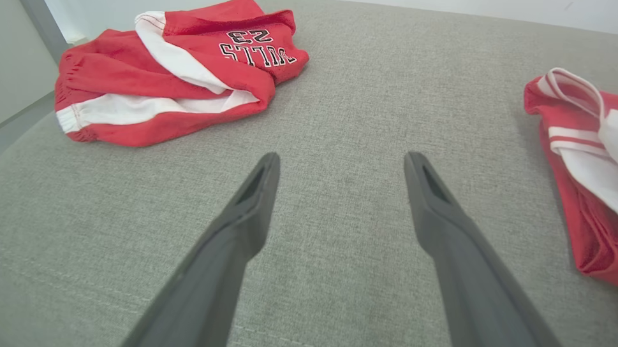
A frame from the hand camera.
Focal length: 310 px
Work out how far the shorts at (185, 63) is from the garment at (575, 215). ~28.0 centimeters
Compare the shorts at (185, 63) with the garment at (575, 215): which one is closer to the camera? The garment, I think.
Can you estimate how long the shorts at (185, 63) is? 19.8 centimeters end to end.
